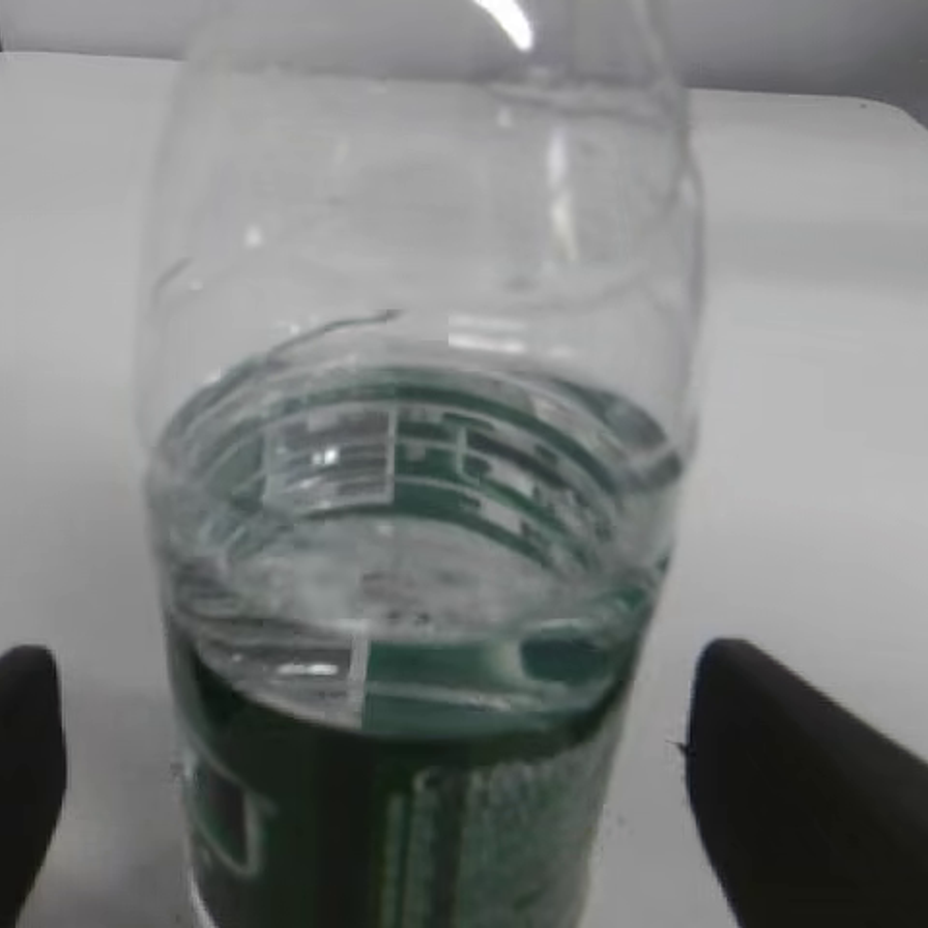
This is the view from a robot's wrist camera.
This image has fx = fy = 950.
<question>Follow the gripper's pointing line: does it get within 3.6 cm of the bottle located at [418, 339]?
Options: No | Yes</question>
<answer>Yes</answer>
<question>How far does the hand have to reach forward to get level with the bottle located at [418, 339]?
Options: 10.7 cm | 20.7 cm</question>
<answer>20.7 cm</answer>
